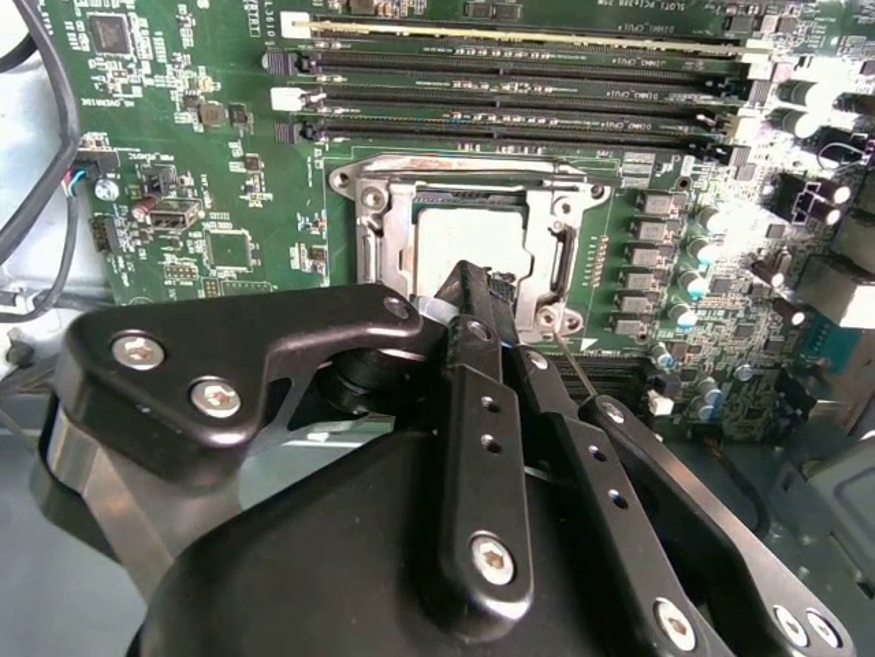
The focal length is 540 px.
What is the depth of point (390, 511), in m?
0.074
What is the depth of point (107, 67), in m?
0.179
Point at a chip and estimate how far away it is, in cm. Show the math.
Location: (111, 33)
Edges: (92, 34), (129, 34)
Apparent size = 129 - 92 = 37 px
Real size ≈ 1.2 cm
Depth = focal length · real size / apparent size = 540 · 1.2 / 37 = 17.5 cm
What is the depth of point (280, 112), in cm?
18.6
